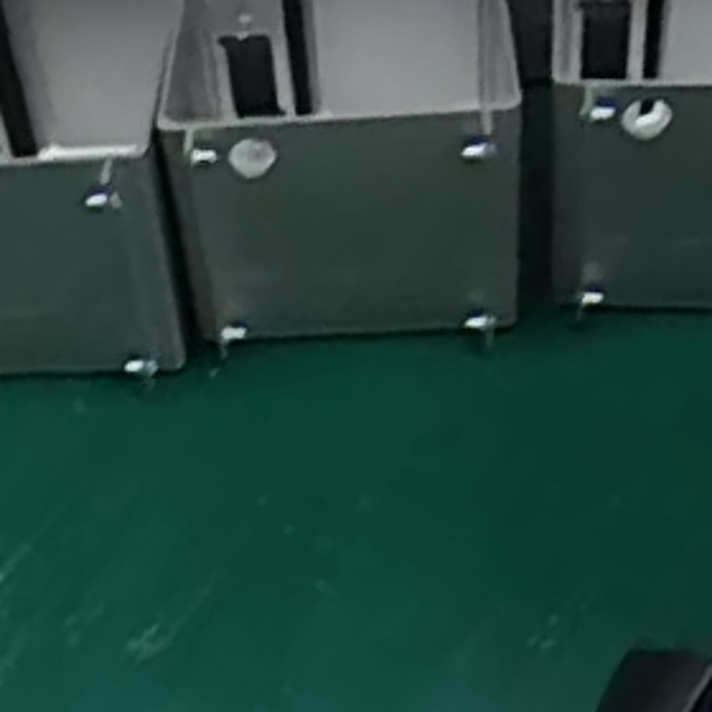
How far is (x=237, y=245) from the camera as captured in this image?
53.5 cm

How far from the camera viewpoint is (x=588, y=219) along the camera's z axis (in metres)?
0.540

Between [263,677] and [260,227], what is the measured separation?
16.2 cm

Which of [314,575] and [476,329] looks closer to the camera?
[314,575]

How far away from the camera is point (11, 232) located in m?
0.509

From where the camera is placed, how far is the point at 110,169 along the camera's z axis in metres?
0.481

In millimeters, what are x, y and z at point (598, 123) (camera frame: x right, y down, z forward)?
(84, -81, 503)

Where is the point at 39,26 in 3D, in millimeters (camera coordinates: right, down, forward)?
(-138, -144, 615)

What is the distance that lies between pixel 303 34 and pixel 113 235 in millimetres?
162

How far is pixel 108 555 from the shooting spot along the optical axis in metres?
0.499

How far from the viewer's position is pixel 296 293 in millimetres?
550

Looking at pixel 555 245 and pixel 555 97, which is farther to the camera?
pixel 555 245

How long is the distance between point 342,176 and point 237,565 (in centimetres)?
14.2

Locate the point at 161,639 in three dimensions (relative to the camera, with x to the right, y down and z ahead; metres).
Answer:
(-0.065, 0.094, 0.480)

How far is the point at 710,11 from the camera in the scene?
719mm

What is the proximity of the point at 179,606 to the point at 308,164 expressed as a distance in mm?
161

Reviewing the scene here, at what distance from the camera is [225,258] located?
1.764 ft

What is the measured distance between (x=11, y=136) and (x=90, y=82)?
4.3 centimetres

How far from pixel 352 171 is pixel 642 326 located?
0.445ft

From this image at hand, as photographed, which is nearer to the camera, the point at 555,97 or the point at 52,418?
the point at 555,97

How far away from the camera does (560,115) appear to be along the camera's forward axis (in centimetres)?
50.2
